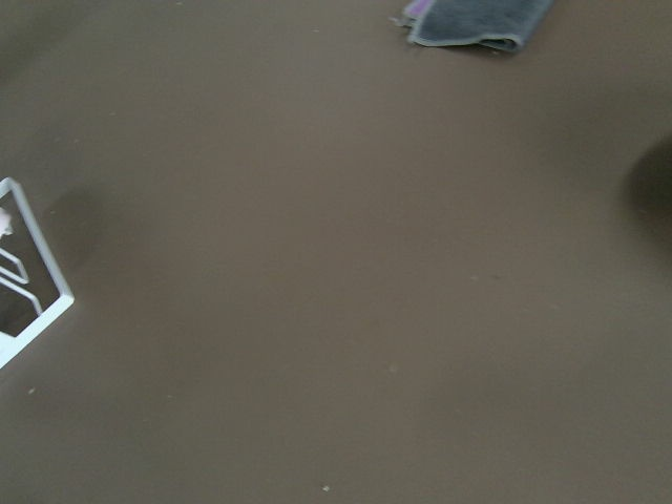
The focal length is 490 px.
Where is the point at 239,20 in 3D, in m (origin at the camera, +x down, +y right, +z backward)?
(-0.286, -0.121, -0.602)

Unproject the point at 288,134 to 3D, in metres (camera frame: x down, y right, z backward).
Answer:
(-0.112, -0.048, -0.470)

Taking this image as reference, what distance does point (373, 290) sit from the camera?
35.8 centimetres

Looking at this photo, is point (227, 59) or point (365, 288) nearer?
point (365, 288)

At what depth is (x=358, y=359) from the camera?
336 mm

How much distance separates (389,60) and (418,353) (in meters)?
0.297

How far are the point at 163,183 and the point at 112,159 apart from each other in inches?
3.75

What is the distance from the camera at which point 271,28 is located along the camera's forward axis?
57.0 cm

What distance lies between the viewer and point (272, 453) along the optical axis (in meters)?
0.323

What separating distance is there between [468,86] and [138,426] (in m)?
0.388

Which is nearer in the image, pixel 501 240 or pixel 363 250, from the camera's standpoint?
pixel 501 240

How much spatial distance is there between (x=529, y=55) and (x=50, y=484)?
0.520 metres

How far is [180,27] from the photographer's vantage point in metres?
0.643

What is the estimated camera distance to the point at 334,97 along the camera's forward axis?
47.6 cm

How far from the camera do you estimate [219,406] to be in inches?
13.88

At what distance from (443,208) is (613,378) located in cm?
16.1

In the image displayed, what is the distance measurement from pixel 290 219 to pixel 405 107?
14.6 cm

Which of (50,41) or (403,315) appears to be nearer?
(403,315)

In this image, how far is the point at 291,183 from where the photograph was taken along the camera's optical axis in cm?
43.8

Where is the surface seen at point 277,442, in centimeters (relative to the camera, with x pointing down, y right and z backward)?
(12.9, -4.0, -32.5)

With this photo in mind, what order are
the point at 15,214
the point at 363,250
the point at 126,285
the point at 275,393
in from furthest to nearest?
1. the point at 15,214
2. the point at 126,285
3. the point at 363,250
4. the point at 275,393

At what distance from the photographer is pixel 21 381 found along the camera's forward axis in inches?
16.81

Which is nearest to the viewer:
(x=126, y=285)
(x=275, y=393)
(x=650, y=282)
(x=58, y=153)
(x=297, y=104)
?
(x=650, y=282)
